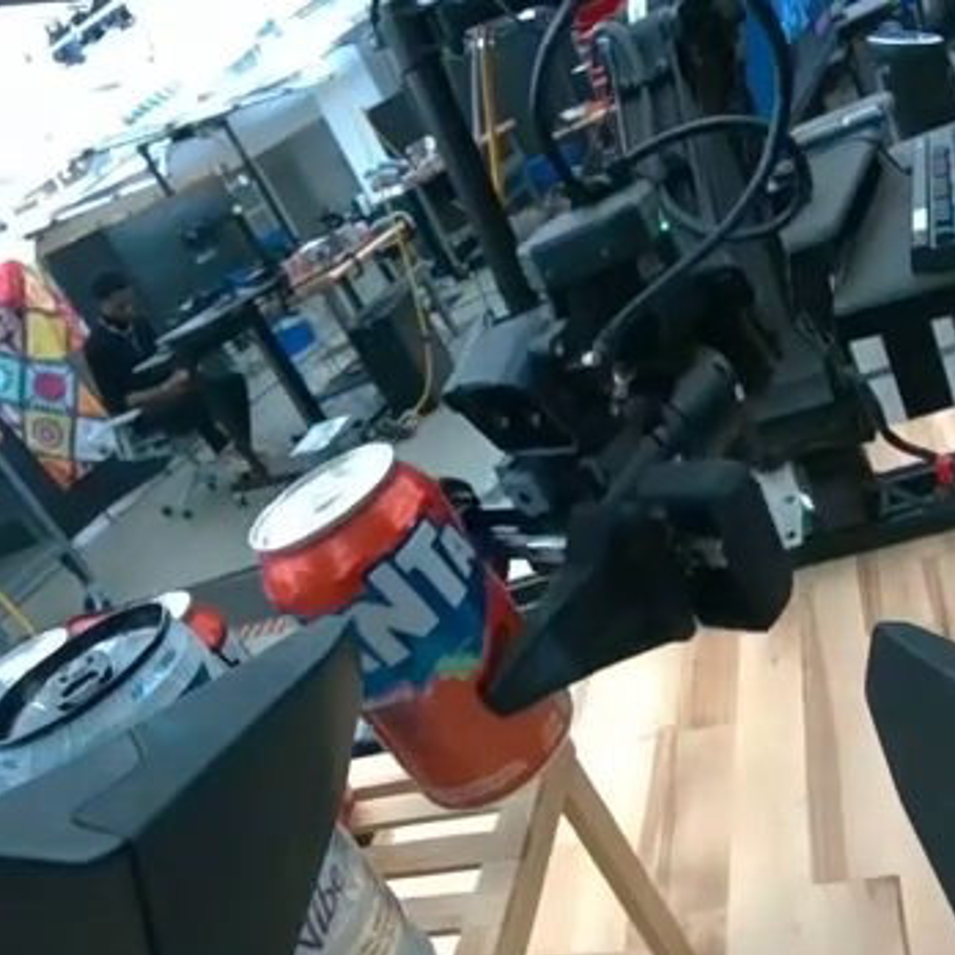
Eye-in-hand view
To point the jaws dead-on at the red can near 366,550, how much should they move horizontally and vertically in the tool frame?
left: 0.061 m, down: 0.049 m
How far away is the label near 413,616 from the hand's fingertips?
0.171 m
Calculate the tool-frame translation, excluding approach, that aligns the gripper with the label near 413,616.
left: 0.048 m, down: 0.071 m
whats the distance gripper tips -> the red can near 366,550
0.167 m
